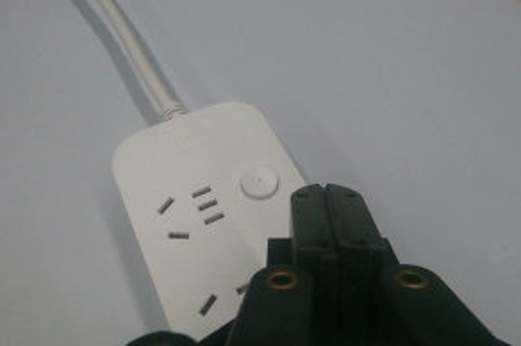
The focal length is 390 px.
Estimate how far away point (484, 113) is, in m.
0.222
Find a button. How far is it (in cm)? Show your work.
Position in the image: (259, 182)
Opposite edges: (241, 182), (277, 182)
Span in the image = 277 - 241 = 36 px
Real span ~ 1.4 cm
Depth = focal length * real span / span in the image = 390 * 1.4 / 36 = 15.2 cm
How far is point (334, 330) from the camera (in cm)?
7.4
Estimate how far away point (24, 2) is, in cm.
25.0
